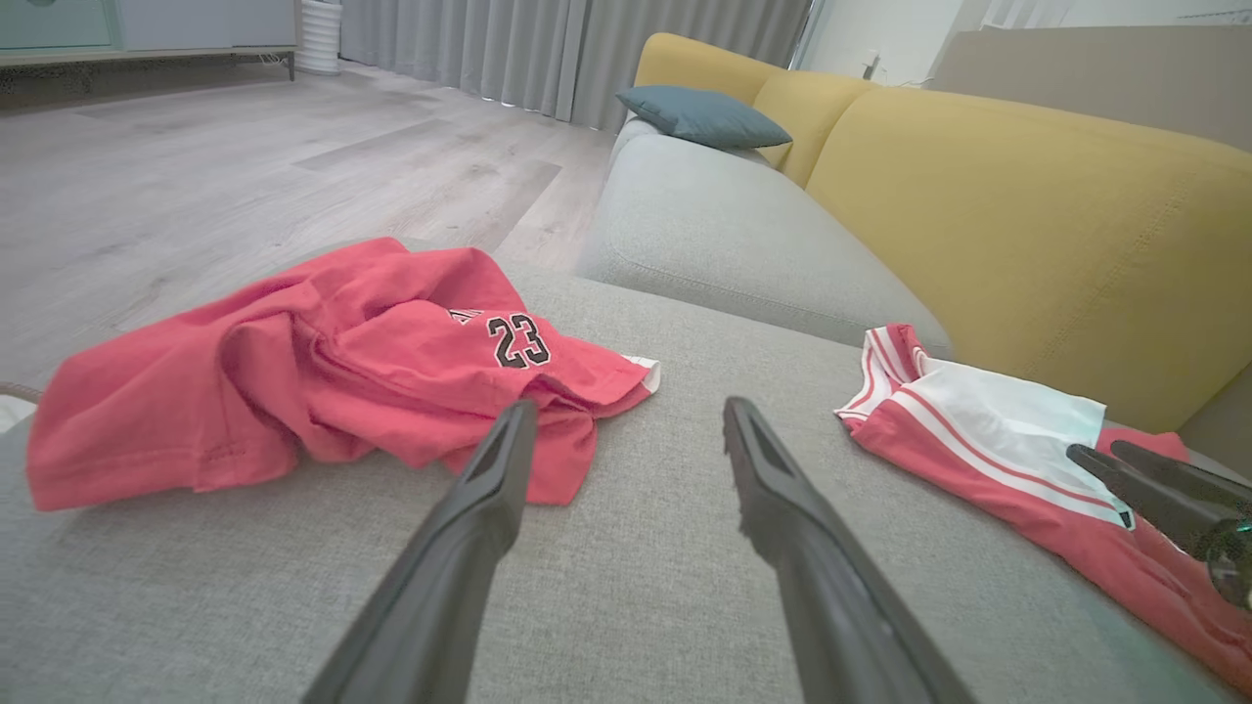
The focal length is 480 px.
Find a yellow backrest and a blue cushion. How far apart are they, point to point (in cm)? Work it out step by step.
Yellow backrest: at (1027, 197), depth: about 68.4 cm
Blue cushion: at (699, 116), depth: about 154.9 cm
Gap in the image plane: about 67.5 cm
Depth gap = 154.9 - 68.4 = 86.5 cm
Total distance = sqrt(gap in the image plane^2 + depth gap^2) = sqrt(67.5^2 + 86.5^2) = 109.7 cm
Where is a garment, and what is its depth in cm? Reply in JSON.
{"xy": [323, 391], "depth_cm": 19.1}
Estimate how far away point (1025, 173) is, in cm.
70.1
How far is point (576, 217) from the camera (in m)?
1.727
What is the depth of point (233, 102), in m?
1.838
